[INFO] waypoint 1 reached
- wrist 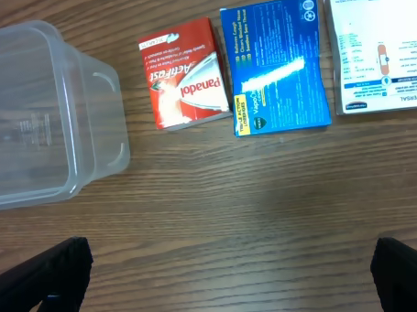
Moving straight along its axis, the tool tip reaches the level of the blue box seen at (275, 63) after 18 cm.
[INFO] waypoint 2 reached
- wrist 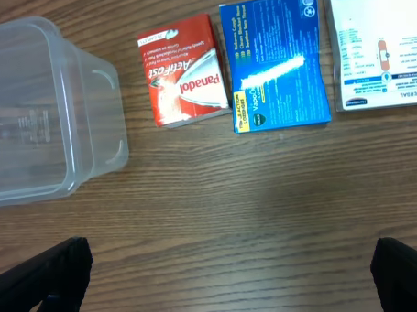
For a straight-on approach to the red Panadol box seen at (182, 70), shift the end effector 4 cm left and 2 cm up.
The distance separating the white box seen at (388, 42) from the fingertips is 21 cm.
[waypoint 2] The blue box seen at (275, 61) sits 19 cm from the gripper's fingertips.
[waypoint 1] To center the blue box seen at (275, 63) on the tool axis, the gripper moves 4 cm right and 3 cm up.
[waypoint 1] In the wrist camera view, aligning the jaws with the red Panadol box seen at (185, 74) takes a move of 4 cm left and 2 cm up.
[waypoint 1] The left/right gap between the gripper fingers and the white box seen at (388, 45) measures 12 cm right.
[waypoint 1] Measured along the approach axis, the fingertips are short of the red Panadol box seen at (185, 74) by 20 cm.
